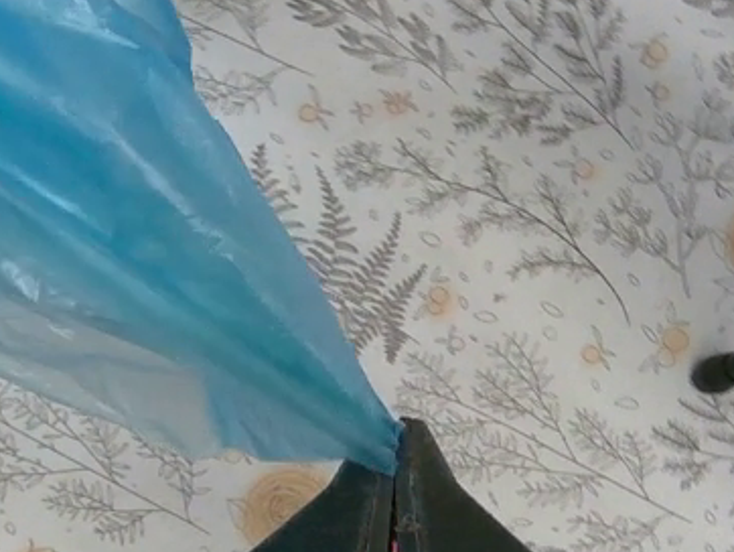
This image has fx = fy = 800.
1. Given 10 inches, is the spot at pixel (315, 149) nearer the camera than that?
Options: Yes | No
No
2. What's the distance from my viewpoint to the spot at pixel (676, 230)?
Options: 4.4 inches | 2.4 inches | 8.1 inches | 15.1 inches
15.1 inches
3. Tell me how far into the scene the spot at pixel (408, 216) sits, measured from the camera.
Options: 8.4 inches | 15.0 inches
15.0 inches
